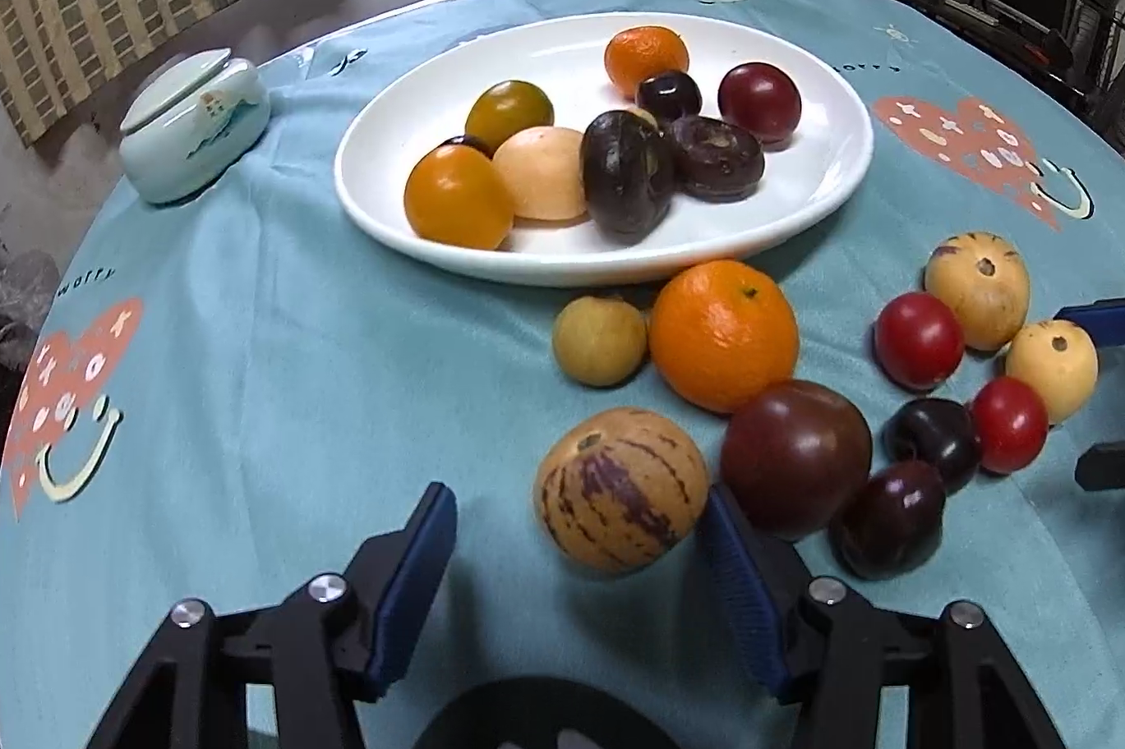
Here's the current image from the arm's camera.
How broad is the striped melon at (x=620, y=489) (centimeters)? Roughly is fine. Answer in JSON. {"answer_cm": 4}
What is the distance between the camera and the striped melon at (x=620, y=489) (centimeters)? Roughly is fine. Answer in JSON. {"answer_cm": 10}
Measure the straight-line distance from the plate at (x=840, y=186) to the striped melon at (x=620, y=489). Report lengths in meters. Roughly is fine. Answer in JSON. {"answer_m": 0.13}
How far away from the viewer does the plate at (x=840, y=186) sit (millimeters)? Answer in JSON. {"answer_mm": 151}
